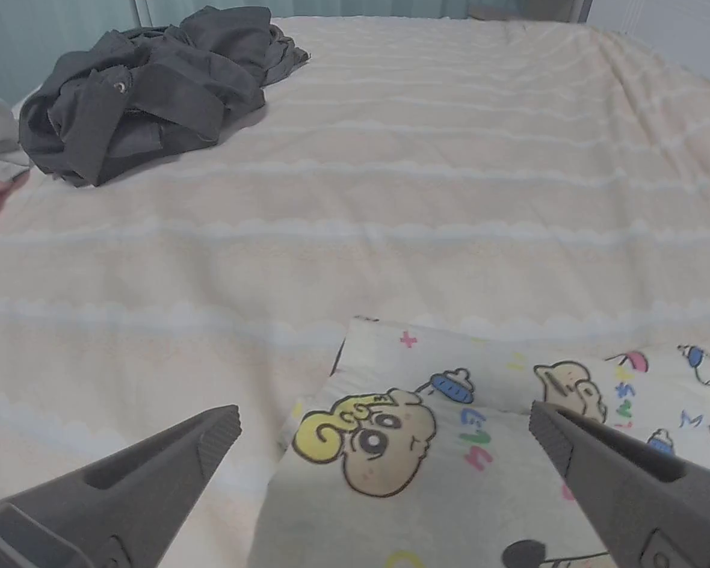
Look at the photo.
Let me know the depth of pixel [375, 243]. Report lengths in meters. The camera is 0.204 meters from pixel [375, 243].
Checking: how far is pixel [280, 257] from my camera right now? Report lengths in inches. The depth is 7.8 inches.
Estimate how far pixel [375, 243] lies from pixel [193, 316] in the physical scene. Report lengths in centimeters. Somewhere around 12.1 centimeters.
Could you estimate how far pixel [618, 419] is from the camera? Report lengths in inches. I'd say 4.5 inches.
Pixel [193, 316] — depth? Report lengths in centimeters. About 17.3 centimeters.
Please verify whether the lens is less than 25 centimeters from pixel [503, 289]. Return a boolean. true
